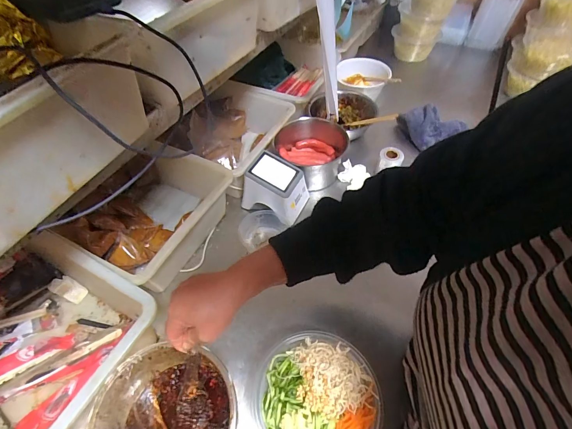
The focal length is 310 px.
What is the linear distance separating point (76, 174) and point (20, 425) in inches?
15.73

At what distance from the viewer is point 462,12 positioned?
108.3 centimetres

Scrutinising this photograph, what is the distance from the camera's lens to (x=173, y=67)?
0.388 metres

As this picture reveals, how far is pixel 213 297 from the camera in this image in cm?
34.6

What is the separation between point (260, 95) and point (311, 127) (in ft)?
0.529

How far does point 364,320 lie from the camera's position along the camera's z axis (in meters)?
0.548

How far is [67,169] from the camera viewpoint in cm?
30.4

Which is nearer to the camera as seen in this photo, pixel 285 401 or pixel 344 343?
pixel 285 401

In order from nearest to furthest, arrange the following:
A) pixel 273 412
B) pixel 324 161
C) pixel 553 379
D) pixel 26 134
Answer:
1. pixel 553 379
2. pixel 26 134
3. pixel 273 412
4. pixel 324 161

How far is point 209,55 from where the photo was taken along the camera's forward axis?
448 mm

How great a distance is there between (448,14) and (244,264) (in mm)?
1140

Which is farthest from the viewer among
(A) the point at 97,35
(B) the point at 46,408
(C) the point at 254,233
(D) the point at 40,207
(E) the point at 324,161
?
(E) the point at 324,161

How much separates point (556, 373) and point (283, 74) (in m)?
0.930

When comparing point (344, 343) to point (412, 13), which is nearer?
point (344, 343)

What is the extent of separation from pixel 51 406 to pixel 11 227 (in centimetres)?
33.0

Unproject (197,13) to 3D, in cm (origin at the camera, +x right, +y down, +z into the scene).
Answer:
(-11.0, -24.9, 37.7)

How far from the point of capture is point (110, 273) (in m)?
0.452

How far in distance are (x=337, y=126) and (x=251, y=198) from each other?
300 mm

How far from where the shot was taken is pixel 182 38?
0.377 meters

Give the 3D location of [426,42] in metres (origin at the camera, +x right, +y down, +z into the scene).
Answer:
(0.479, -0.589, 1.051)

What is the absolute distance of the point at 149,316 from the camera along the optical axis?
42.0cm

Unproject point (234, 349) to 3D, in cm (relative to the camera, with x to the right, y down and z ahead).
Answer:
(-8.5, 22.3, 50.2)
